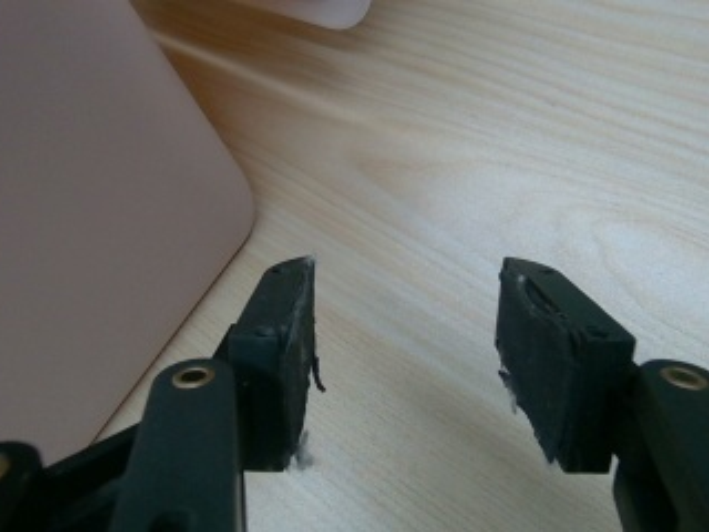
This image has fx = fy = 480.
farther-by the surface at (196, 344) vs the surface at (134, 134) (cm): 3.8
depth reading for the surface at (475, 488) (cm): 13.3
the surface at (34, 291) or the surface at (601, 116) farther away: surface at (601, 116)
line length the surface at (448, 142) to the surface at (34, 291) (cm): 14.2
the surface at (258, 273) observed depth (cm): 17.7
depth to the surface at (448, 142) (cm): 18.2
